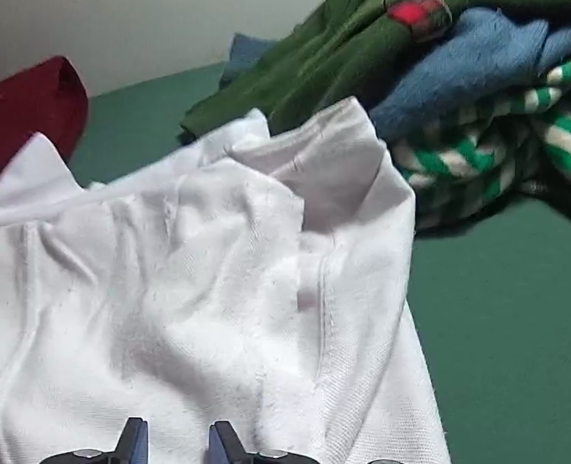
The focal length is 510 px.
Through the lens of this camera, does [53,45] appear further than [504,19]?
Yes

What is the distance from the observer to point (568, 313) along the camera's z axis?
25.9cm

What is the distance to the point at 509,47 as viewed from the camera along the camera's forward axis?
258 millimetres

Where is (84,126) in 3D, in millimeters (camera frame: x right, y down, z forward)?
(-219, -123, 537)

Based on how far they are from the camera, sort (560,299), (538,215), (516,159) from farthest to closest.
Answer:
1. (538,215)
2. (516,159)
3. (560,299)

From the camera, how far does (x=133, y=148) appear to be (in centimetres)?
48.5

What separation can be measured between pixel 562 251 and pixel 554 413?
5.18 inches

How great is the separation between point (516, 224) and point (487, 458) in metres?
0.184

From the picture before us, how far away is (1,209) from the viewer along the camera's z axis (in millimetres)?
330

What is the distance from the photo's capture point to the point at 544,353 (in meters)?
0.238

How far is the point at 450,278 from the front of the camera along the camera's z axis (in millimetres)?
290

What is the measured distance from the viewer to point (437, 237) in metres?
0.322

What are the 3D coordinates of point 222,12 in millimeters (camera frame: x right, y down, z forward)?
(-55, -227, 493)

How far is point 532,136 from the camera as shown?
0.992 ft

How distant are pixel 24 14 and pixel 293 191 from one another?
404mm

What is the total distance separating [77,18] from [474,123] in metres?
0.402

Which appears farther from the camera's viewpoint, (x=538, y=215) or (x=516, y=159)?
(x=538, y=215)

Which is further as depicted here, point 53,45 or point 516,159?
point 53,45

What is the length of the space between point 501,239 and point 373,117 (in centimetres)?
12.3

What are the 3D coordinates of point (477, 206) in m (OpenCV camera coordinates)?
(0.120, -0.018, 0.305)

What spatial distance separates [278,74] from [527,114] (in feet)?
0.584

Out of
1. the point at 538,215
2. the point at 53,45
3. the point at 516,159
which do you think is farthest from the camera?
the point at 53,45

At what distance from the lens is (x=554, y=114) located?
29.1 cm
